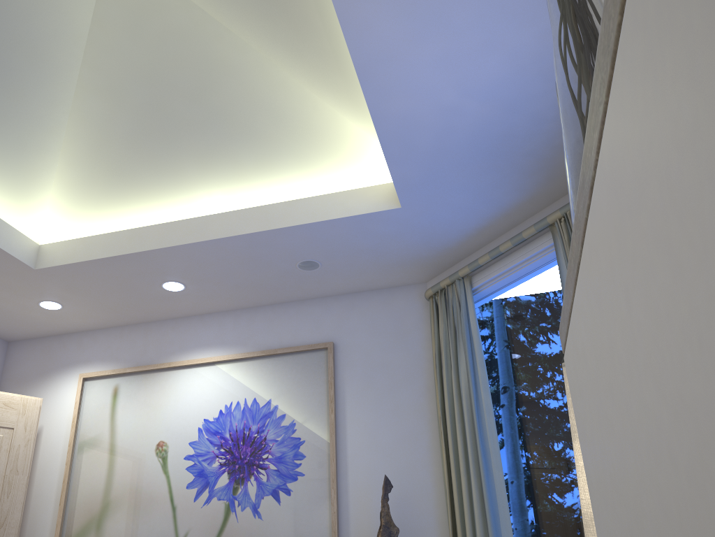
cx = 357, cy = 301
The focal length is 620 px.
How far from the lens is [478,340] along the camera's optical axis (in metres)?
3.12

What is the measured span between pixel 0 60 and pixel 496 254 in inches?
95.1

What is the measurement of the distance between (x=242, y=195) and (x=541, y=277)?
1.56 metres

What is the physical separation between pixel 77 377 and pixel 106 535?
1.04 meters

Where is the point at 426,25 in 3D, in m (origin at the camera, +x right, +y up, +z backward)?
(0.22, 0.87, -1.95)

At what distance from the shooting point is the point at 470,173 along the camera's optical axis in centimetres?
267

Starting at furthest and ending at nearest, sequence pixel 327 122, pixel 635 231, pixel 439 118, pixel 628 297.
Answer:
pixel 327 122 → pixel 439 118 → pixel 628 297 → pixel 635 231

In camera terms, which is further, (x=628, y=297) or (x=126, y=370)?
(x=126, y=370)

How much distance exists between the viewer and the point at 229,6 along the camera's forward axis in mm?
2596

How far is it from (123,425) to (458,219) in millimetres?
2340

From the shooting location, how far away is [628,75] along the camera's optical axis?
24 centimetres

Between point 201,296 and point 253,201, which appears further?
point 201,296

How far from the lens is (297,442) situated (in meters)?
3.43

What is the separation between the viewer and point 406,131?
2.41 meters

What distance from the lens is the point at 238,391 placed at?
12.0 ft

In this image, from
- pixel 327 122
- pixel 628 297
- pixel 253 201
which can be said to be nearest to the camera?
pixel 628 297

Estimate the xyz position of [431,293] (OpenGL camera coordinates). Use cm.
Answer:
(41, 5, -345)

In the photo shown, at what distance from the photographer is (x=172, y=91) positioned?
2.93m

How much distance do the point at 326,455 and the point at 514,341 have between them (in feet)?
3.88

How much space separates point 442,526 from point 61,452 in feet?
7.70

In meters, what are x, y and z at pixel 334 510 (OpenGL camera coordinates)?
(-0.12, -1.08, -3.22)

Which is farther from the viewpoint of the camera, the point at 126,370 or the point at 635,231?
the point at 126,370

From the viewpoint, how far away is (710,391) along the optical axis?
0.66 feet
